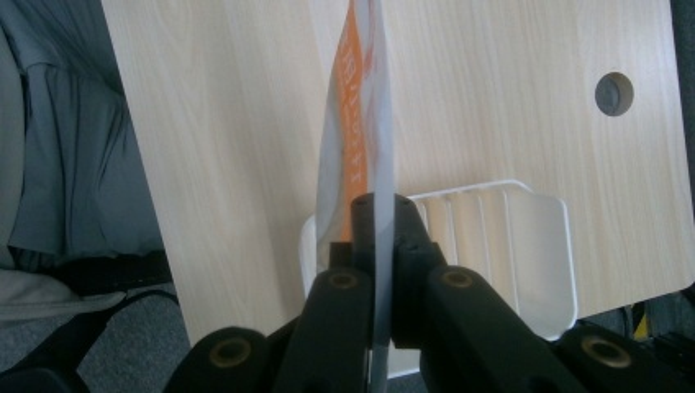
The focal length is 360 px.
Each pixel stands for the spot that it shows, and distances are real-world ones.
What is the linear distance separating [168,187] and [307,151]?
144mm

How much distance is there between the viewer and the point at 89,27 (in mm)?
426

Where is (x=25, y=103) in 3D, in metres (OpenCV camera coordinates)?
(-0.339, -0.097, 0.374)

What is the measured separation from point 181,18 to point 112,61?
17.6 centimetres

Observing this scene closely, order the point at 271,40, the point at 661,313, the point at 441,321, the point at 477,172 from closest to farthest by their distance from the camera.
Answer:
1. the point at 441,321
2. the point at 271,40
3. the point at 477,172
4. the point at 661,313

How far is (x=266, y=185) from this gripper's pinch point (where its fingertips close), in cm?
27.1

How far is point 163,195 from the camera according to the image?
35.5 centimetres

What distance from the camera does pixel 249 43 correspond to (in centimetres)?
35.1

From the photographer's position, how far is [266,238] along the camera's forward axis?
1.221 feet

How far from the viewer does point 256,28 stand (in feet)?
1.150

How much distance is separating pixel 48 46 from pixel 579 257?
0.661 metres

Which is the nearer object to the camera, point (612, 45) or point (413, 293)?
point (413, 293)

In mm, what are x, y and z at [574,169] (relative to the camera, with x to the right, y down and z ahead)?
(267, -31, 416)

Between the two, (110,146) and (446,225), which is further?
(110,146)

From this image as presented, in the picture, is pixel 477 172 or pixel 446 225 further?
pixel 477 172

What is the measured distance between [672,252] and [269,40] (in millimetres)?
550

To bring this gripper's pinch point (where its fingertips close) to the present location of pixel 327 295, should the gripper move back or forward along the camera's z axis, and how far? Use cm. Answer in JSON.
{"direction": "back", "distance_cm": 4.5}

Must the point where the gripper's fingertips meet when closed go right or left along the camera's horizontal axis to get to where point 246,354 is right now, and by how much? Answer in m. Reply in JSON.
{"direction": "left", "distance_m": 0.024}

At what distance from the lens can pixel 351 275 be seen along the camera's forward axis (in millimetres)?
74

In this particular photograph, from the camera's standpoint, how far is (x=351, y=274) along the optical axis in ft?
0.244

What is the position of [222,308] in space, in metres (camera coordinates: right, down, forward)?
(-0.131, 0.118, 0.373)

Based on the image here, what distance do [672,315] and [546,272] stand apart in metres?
1.362

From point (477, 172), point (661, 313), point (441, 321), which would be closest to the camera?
point (441, 321)

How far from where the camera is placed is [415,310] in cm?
7.8

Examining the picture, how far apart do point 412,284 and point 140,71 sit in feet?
1.201

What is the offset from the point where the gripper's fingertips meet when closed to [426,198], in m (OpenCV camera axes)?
(0.071, -0.004, 0.242)

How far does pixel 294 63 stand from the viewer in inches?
14.11
